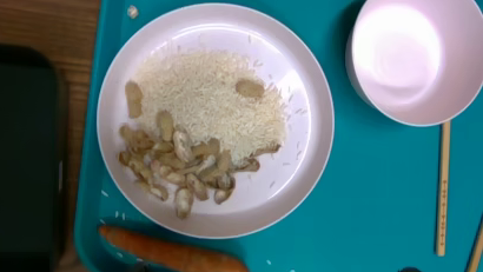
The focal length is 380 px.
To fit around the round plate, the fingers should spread 7.3in.
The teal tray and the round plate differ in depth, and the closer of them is the round plate.
